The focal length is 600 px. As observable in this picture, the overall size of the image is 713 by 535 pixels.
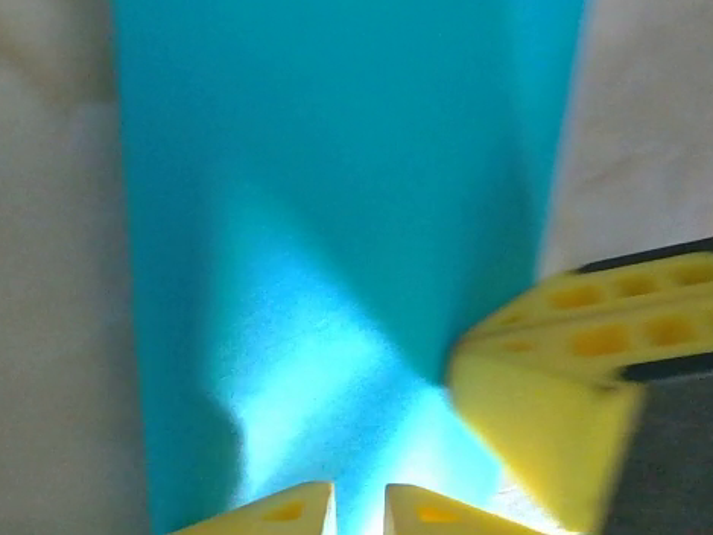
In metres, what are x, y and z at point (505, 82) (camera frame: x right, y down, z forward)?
(0.028, -0.035, 0.114)

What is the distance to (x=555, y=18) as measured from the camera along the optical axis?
0.117m

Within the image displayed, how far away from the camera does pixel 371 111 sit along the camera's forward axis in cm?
9.6

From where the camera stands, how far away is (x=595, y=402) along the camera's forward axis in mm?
95

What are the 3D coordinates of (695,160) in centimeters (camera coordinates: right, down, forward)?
(9.8, -3.1, 17.3)

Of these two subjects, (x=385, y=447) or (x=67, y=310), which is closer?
(x=67, y=310)

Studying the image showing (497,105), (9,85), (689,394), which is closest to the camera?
(9,85)

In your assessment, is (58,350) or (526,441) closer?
(58,350)

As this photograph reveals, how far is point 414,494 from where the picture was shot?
83 mm

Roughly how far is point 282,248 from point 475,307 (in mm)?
51

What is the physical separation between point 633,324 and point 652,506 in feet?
0.104

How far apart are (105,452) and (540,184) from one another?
0.322 feet

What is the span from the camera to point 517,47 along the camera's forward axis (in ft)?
0.371

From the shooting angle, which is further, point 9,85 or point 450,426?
point 450,426

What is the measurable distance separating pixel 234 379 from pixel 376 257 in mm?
32

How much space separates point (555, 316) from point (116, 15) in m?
0.094

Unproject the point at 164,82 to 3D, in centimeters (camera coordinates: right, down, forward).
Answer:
(-2.4, -2.3, 7.5)

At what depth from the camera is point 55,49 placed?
67mm

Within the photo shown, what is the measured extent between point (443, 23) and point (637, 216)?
9.0 centimetres

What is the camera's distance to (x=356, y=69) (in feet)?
0.302

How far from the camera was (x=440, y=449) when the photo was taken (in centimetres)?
13.3

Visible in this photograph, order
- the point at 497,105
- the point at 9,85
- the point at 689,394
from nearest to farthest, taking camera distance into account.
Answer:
1. the point at 9,85
2. the point at 689,394
3. the point at 497,105

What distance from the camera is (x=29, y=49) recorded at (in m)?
0.065
